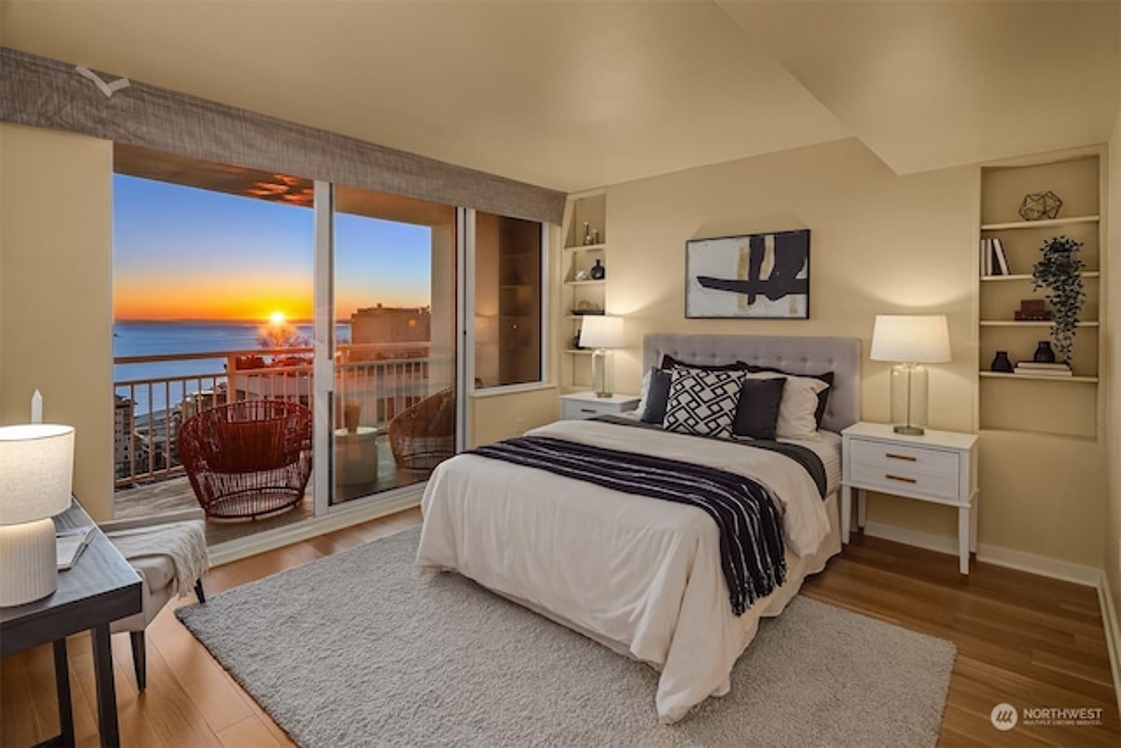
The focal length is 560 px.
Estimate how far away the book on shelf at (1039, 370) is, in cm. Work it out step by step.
Endpoints: (1014, 368), (1072, 371)
Real span: about 30.8 cm
Span in the image = sqrt((1072 - 1014)^2 + (371 - 368)^2) = 58 px
Distance = focal length * real span / span in the image = 560 * 30.8 / 58 = 297.4 cm
